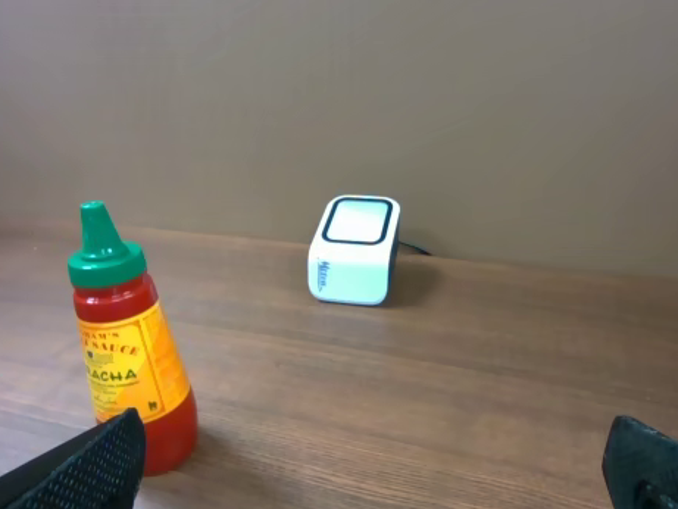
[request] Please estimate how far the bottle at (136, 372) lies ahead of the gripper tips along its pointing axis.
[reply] 15.7 centimeters
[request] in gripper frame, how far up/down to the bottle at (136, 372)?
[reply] 10.6 centimeters down
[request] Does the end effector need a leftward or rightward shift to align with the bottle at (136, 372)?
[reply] left
